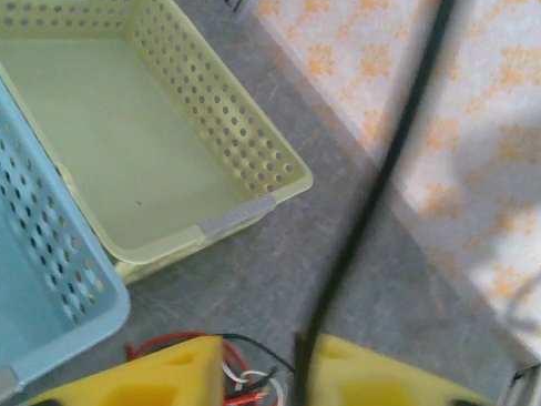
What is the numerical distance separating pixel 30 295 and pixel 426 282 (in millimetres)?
445

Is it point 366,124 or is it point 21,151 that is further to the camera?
point 366,124

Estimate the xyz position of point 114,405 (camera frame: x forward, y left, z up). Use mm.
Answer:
(69, 25, -32)

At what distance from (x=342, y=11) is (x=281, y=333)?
1.615 ft

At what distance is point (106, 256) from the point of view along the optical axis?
24.1 centimetres

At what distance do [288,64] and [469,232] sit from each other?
374mm

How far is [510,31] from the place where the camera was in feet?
1.731

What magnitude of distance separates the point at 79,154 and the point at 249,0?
0.497 metres

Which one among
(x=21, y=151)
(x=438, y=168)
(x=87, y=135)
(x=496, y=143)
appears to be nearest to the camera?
(x=21, y=151)

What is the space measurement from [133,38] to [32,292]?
319 millimetres

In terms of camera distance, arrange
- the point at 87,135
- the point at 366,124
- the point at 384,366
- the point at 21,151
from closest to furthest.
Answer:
the point at 384,366, the point at 21,151, the point at 87,135, the point at 366,124

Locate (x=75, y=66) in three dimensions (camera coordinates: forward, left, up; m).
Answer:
(0.425, 0.196, 0.138)

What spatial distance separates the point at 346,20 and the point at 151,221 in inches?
17.98

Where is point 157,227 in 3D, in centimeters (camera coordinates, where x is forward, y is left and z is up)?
(36.9, 9.6, -2.1)

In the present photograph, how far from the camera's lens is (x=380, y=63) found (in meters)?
0.636

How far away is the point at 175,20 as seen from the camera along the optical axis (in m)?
0.442

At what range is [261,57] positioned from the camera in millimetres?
658

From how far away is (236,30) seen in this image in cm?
66.6

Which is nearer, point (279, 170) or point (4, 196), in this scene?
point (4, 196)

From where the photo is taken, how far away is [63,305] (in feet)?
0.906

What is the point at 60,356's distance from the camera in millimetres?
199

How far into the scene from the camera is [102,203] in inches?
13.84

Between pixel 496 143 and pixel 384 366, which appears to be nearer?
pixel 384 366
